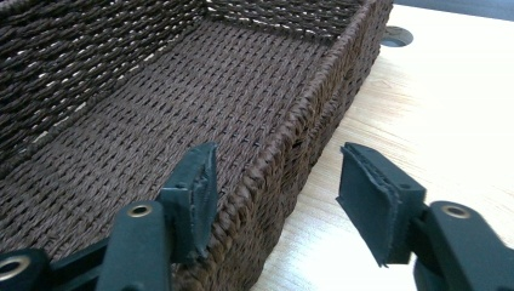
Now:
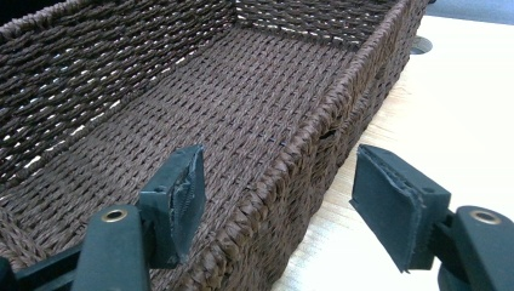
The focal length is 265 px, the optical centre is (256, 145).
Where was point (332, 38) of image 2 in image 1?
[304, 31]
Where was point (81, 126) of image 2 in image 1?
[44, 132]
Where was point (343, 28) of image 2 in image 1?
[315, 21]
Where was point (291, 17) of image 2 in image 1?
[263, 10]
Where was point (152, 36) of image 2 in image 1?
[116, 33]
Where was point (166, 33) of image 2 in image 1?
[131, 29]
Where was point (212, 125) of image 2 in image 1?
[185, 127]
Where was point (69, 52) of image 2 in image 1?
[22, 55]
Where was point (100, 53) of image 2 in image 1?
[58, 54]
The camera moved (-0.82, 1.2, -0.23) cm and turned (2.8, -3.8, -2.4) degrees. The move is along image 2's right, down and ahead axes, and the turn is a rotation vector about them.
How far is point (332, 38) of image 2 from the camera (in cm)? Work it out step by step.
Match in image 1: (304, 31)
Lens distortion: small
With the camera's turn undone = (304, 31) rotated by (-2.8, 3.8, 2.4) degrees = (326, 47)
Shift in y = 47 - 38 = 9 px, too small to triangulate
Depth: about 32.9 cm
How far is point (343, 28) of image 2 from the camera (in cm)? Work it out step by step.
Match in image 1: (315, 21)
Lens distortion: small
With the camera's turn undone = (315, 21) rotated by (-2.8, 3.8, 2.4) degrees = (337, 37)
Shift in y = 37 - 28 = 9 px, too small to triangulate
Depth: about 31.6 cm
